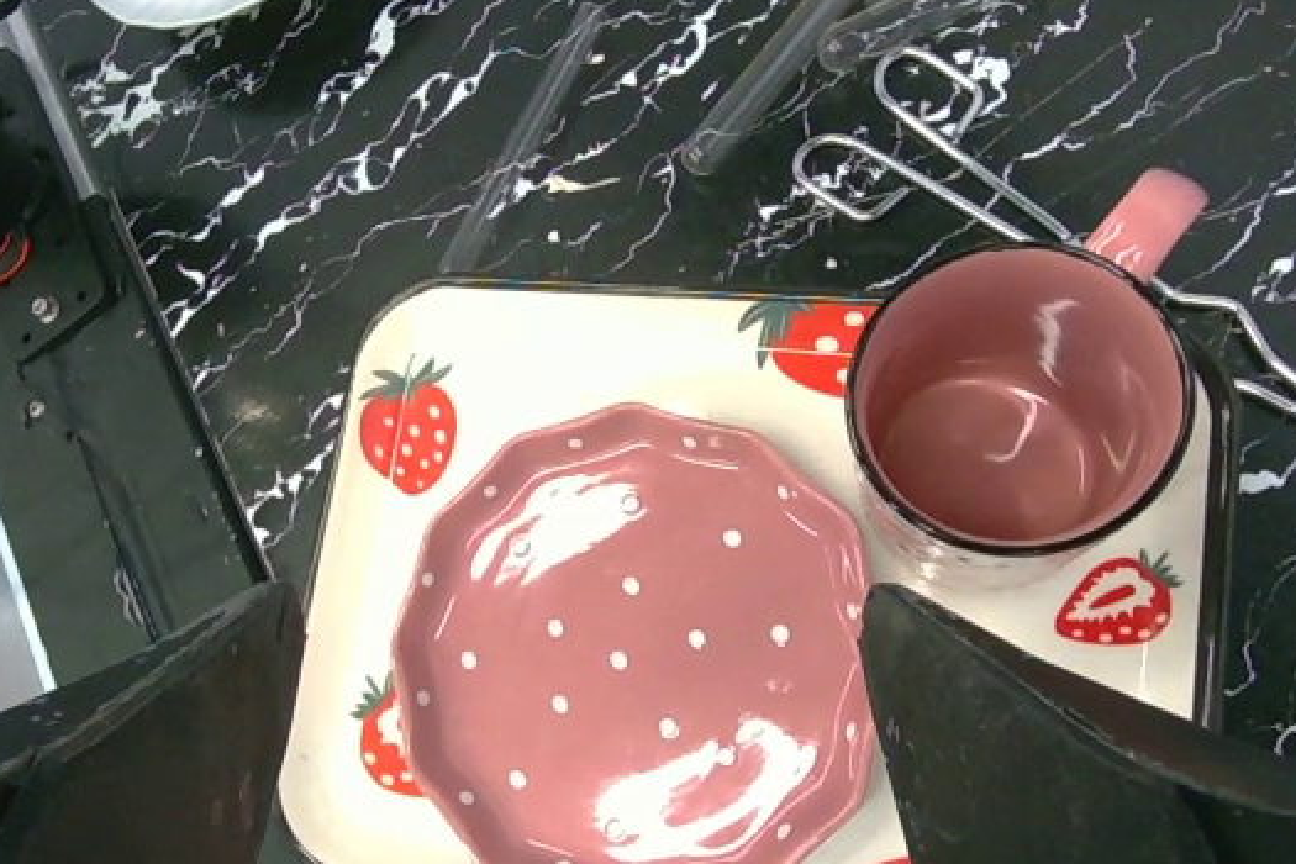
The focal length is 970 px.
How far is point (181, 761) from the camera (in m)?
0.10
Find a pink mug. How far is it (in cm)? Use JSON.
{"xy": [1020, 383], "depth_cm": 35.6}
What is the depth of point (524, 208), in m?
0.45
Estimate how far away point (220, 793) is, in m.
0.12
